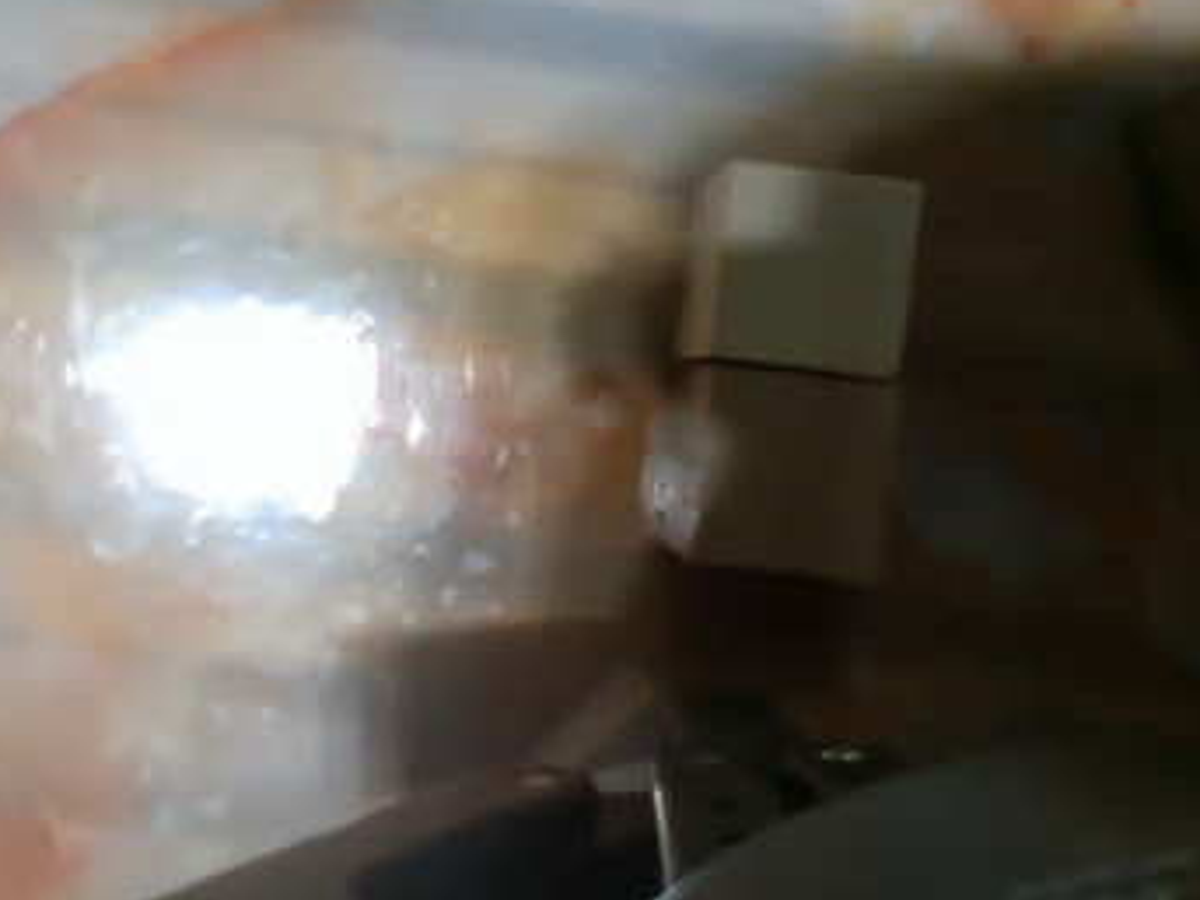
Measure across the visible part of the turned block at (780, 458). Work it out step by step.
Physical size ~ 3.0 cm
Edges: (766, 569), (792, 371)
Size in pixels = sqrt((792 - 766)**2 + (569 - 371)**2) = 200 px
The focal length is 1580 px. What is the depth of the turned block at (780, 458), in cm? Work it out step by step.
Distance = focal length * physical size / size in pixels = 1580 * 3.0 / 200 = 23.7 cm
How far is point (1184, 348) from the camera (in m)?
0.27
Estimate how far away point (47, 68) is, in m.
0.27
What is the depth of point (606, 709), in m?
0.27
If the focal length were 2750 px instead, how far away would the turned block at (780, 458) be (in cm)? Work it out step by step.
Distance = focal length * physical size / size in pixels = 2750 * 3.0 / 200 = 41.2 cm
